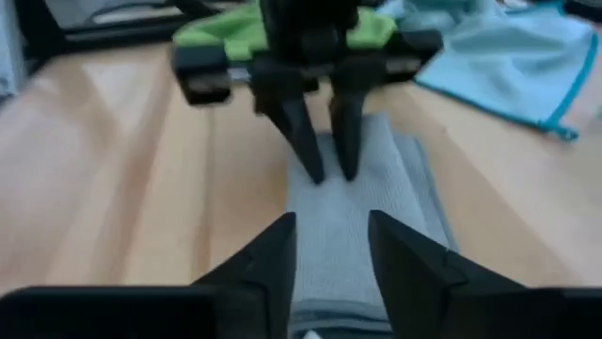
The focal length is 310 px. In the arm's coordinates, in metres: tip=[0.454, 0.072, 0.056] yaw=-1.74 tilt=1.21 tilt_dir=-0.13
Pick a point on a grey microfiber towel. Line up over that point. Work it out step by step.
Grey microfiber towel: pixel (337, 300)
Spot straight below the gripper: (334, 288)
Gap right in the image: about 0.000 m
Gap up in the image: about -0.006 m
Image right, in the arm's axes = (cos(yaw), sin(yaw)) = (cos(-1.74), sin(-1.74)) = (-0.168, -0.986)
Image up, in the arm's axes = (-sin(yaw), cos(yaw)) = (0.986, -0.168)
Move = gap right * image right + gap up * image up = 0.000 * (-0.168, -0.986) + (-0.006) * (0.986, -0.168) = (-0.006, 0.001) m
New position = tip + move = (0.454, 0.072) + (-0.006, 0.001) = (0.448, 0.073) m
Distance to move = sqrt((-0.006)^2 + 0.001^2) = 0.006 m
Lined up before the move (within 0.02 m)? 0.006 < 0.02, so yes
